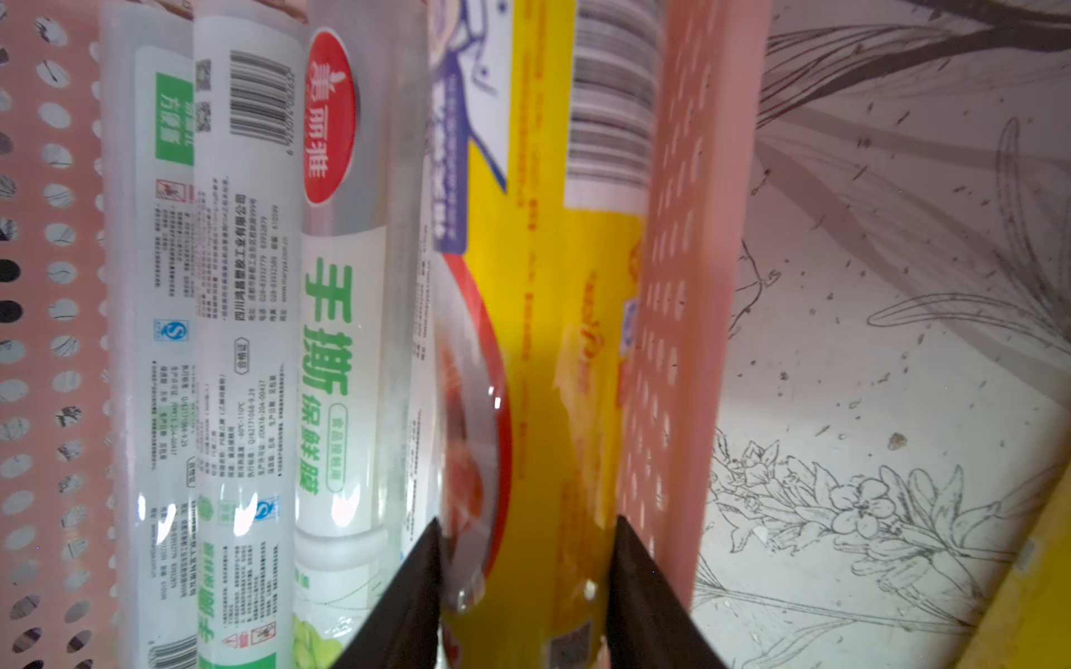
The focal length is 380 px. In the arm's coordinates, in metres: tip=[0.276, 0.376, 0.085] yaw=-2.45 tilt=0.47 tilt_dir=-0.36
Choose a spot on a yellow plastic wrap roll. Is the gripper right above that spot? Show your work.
Yellow plastic wrap roll: at (539, 347)
Where the gripper would land: (528, 542)
Gap right in the image ≈ 0.010 m
Gap up in the image ≈ 0.050 m
Image right, in the arm's axes = (cos(yaw), sin(yaw)) = (cos(-2.45), sin(-2.45)) = (-0.770, -0.638)
Image up, in the arm's axes = (-sin(yaw), cos(yaw)) = (0.638, -0.770)
Move = gap right * image right + gap up * image up = 0.010 * (-0.770, -0.638) + 0.050 * (0.638, -0.770) = (0.024, -0.045) m
Target = tip + move = (0.276, 0.376) + (0.024, -0.045) = (0.300, 0.331) m
Distance to move = sqrt(0.024^2 + (-0.045)^2) = 0.051 m
Lined up (within 0.02 m)? 0.051 >= 0.02, so no
